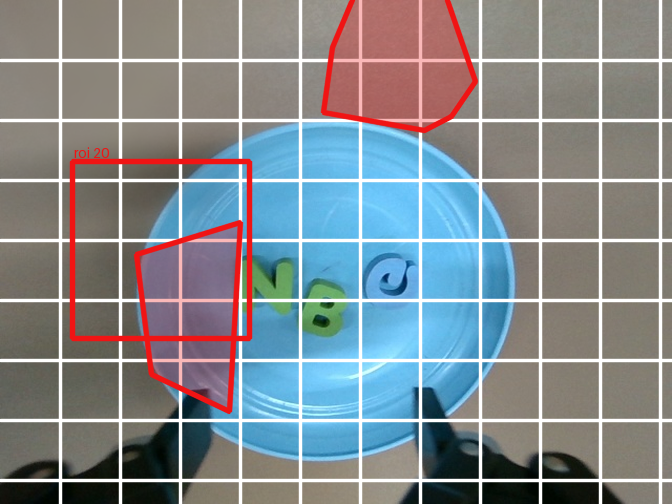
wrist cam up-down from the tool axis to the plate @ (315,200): 82 millimetres up
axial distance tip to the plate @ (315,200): 60 millimetres
